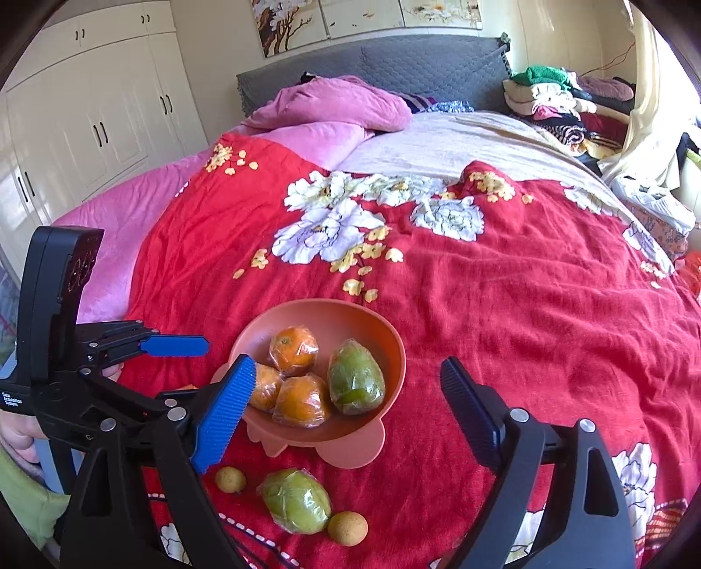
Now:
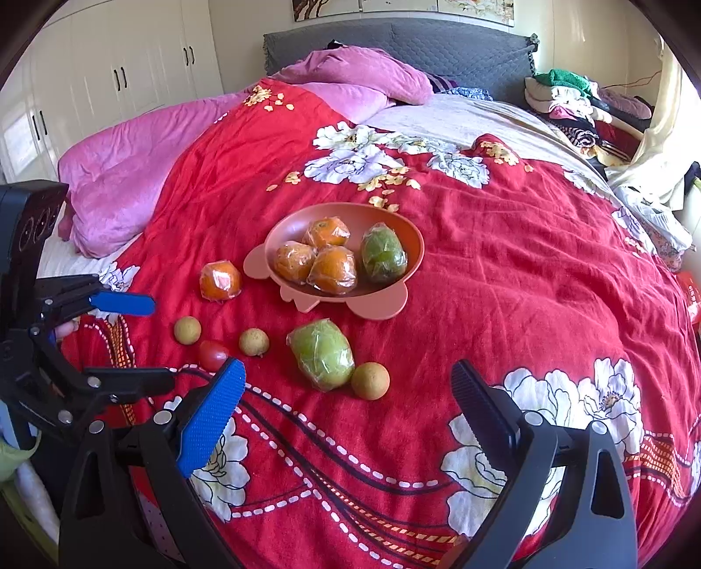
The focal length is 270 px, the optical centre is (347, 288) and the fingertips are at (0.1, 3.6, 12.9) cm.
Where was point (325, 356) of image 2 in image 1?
[295, 517]
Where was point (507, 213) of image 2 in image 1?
[509, 279]
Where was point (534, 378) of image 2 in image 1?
[530, 512]
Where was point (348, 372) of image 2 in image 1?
[322, 524]
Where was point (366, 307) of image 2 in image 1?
[337, 455]
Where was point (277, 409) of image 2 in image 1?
[261, 545]
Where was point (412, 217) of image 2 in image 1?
[393, 307]
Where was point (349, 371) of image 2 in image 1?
[324, 523]
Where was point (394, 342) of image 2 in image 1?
[373, 486]
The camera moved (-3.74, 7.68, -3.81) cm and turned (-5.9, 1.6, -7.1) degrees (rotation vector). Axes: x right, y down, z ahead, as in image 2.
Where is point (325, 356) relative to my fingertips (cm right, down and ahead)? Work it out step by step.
In image 1: (295, 517)
Lens distortion: too large to triangulate
Estimated depth ≈ 16.6 cm
Right of the camera = (x - centre x) × depth / focal length = (325 - 347) × 16.6 / 270 = -1.4 cm
Down from the camera = (y - centre y) × depth / focal length = (356 - 288) × 16.6 / 270 = 4.2 cm
From the fingertips = (right, down, depth) - fingertips = (-1.4, 4.2, 16.6) - (0.1, 3.6, 12.9) = (-1.5, 0.6, 3.7) cm
Is that point where the fingertips would close? no
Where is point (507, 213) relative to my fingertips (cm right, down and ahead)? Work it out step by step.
In image 1: (509, 279)
Lens distortion: too large to triangulate
Estimated depth ≈ 27.2 cm
Right of the camera ≈ 19.2 cm
Down from the camera ≈ -9.0 cm
From the fingertips = (right, down, depth) - fingertips = (19.2, -9.0, 27.2) - (0.1, 3.6, 12.9) = (19.1, -12.6, 14.3) cm
Is that point where the fingertips would close? no
